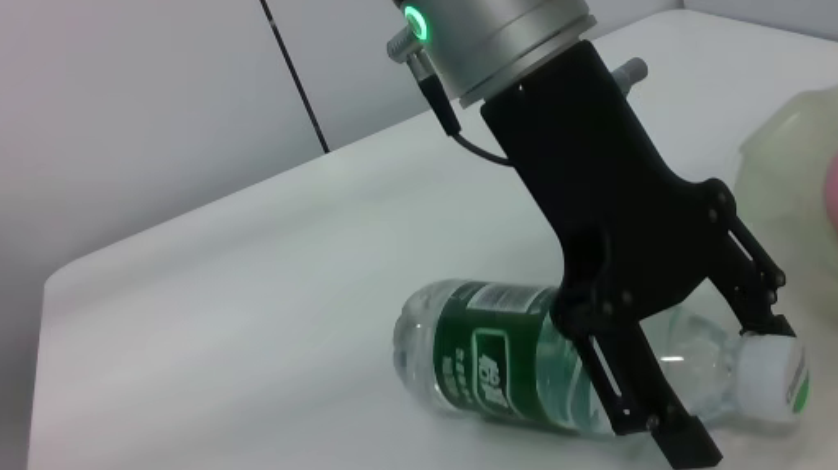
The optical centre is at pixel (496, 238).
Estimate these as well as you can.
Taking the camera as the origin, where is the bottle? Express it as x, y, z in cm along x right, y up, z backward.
[-0.7, -4.6, -41.1]
